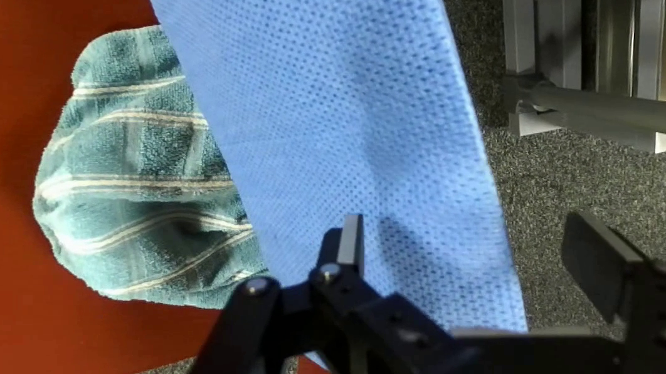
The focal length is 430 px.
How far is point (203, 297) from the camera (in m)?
0.46
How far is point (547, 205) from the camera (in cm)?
105.1
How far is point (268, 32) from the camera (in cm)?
16.8
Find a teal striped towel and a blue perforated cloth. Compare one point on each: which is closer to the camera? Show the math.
Teal striped towel: pixel (133, 187), depth ≈ 35.5 cm
Blue perforated cloth: pixel (333, 111), depth ≈ 16.8 cm
Comparison: 16.8 < 35.5
Answer: blue perforated cloth
